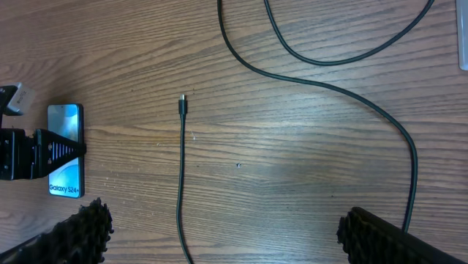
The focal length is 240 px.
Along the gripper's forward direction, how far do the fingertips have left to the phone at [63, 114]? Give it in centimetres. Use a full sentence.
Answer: Projected onto the approach axis, the distance from the fingertips to the phone at [63, 114] comes to 29.5cm.
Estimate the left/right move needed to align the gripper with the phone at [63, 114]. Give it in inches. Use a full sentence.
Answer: In the left-right direction, the phone at [63, 114] is displaced from the claw by 11.1in left.
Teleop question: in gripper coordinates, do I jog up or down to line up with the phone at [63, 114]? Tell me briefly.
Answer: Move the gripper down.
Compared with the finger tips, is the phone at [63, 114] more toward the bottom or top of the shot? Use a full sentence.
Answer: The phone at [63, 114] is closer to the top edge than the finger tips.
